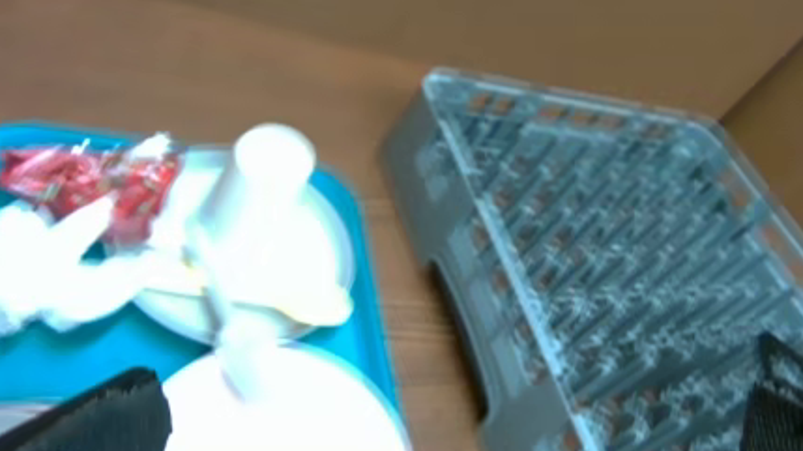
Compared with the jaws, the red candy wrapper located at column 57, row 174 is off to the left.
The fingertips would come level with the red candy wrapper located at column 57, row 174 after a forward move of 310 mm.
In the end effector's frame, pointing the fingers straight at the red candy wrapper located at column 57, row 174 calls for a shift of 279 mm to the left and 107 mm down.
